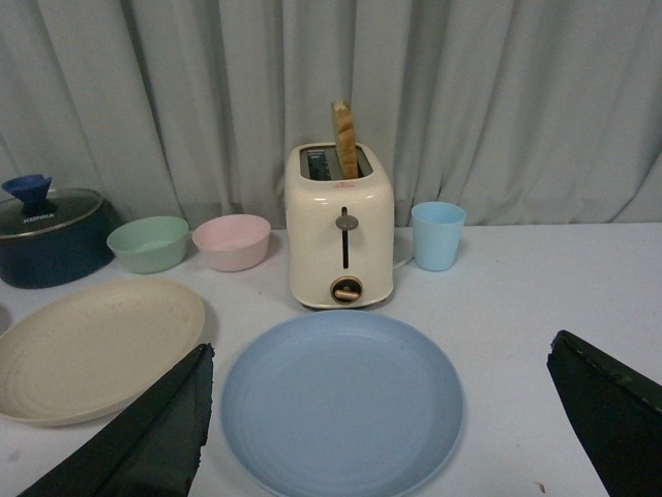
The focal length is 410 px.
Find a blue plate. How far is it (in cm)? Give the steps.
Location: (341, 401)
Endpoints: (220, 403), (463, 403)
Apparent size = 463 − 220 = 243 px
Real size ≈ 22.1 cm
Depth = focal length × real size ÷ apparent size = 410 × 22.1 ÷ 243 = 37.3 cm
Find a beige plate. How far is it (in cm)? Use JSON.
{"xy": [93, 347], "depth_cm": 46.6}
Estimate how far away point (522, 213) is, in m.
0.70
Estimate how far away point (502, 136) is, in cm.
61.8
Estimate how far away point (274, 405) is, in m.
0.39
